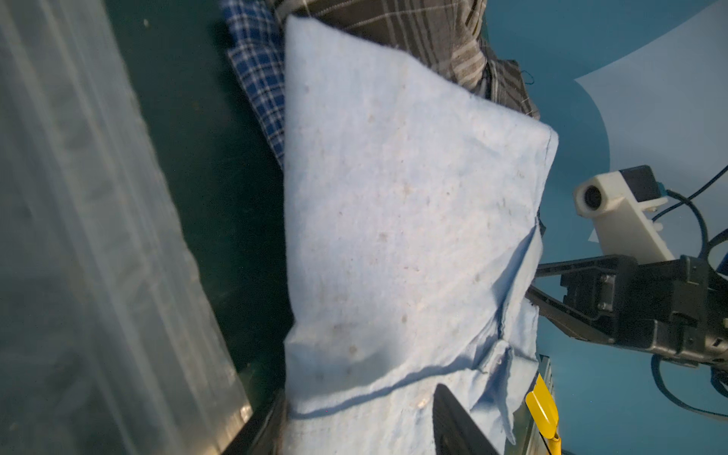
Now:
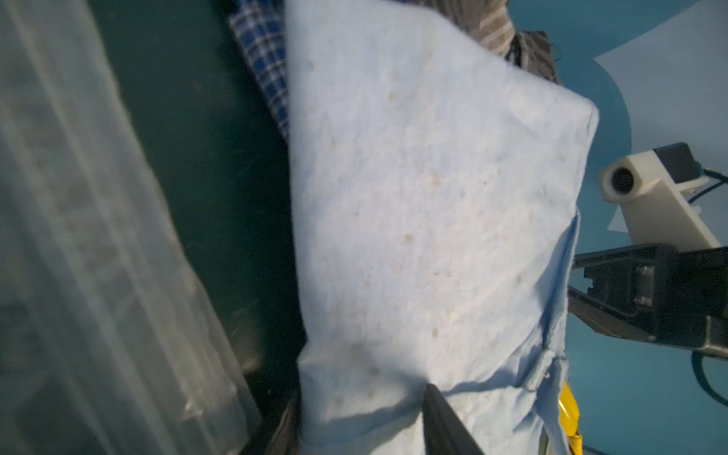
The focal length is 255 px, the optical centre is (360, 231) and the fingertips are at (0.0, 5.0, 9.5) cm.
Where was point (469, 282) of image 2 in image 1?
[434, 277]
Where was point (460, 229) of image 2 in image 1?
[426, 231]
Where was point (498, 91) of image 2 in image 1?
[461, 117]
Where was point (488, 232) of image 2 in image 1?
[450, 235]
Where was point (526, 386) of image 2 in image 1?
[480, 368]
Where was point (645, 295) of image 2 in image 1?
[606, 301]
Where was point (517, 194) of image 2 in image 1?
[477, 204]
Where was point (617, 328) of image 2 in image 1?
[583, 332]
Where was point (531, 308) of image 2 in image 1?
[487, 303]
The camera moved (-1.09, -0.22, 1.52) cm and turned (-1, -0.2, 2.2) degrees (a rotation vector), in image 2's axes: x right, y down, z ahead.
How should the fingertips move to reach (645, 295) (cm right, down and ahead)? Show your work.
Same point in image 1: (606, 301)
Lens distortion: small
With the camera's turn undone = (606, 301) rotated by (1, 0.2, -2.2) degrees = (609, 287)
Parallax in x = 609 − 645 = -36 px
Pixels from centre = 609 − 360 = 249 px
Depth = (focal length × move right − pixels from centre × move ahead) / parallax = (255 × (-1.09) − 249 × 1.52) / (-36) = (-277.95 − 378.48) / (-36) = -656.43 / (-36) = 18.2 cm
Right of the camera ≈ 20.4 cm
Down from the camera ≈ 4.3 cm
From the fingertips = (right, down, depth) − fingertips = (20.4, 4.3, 18.2) − (0.0, 5.0, 9.5) = (20.4, -0.7, 8.7) cm
If I closed now, would that point be between the fingertips? no
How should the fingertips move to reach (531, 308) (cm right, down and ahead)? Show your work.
Same point in image 1: (487, 303)
Lens distortion: small
With the camera's turn undone = (487, 303) rotated by (1, 0.2, -2.2) degrees = (490, 293)
Parallax in x = 490 − 531 = -41 px
Pixels from centre = 490 − 360 = 130 px
Depth = (focal length × move right − pixels from centre × move ahead) / parallax = (255 × (-1.09) − 130 × 1.52) / (-41) = (-277.95 − 197.6) / (-41) = -475.55 / (-41) = 11.6 cm
Right of the camera ≈ 7.8 cm
Down from the camera ≈ 3.3 cm
From the fingertips = (right, down, depth) − fingertips = (7.8, 3.3, 11.6) − (0.0, 5.0, 9.5) = (7.8, -1.7, 2.1) cm
If I closed now, would that point be between the fingertips? no
